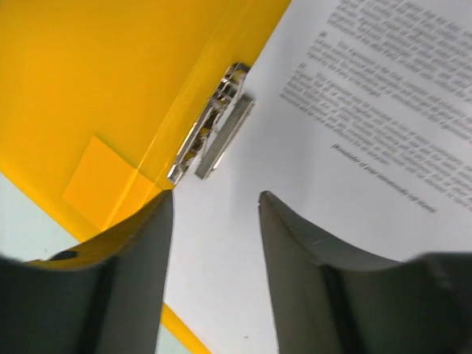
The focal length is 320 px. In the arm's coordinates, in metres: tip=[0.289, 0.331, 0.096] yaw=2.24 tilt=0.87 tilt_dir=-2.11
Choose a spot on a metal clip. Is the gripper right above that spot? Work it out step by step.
Metal clip: at (211, 126)
Where the gripper would land: (261, 177)
Offset right in the picture ≈ -0.035 m
Offset up in the picture ≈ 0.036 m
Picture right, in the arm's axes = (cos(yaw), sin(yaw)) = (cos(2.24), sin(2.24)) = (-0.620, 0.784)
Picture up, in the arm's axes = (-sin(yaw), cos(yaw)) = (-0.784, -0.620)
Move = offset right × picture right + offset up × picture up = -0.035 × (-0.620, 0.784) + 0.036 × (-0.784, -0.620) = (-0.007, -0.050) m
Goal = tip + move = (0.289, 0.331) + (-0.007, -0.050) = (0.282, 0.281) m
Length of the move = √((-0.007)² + (-0.050)²) = 0.050 m
Lined up (within 0.02 m)? 0.050 ≥ 0.02, so no
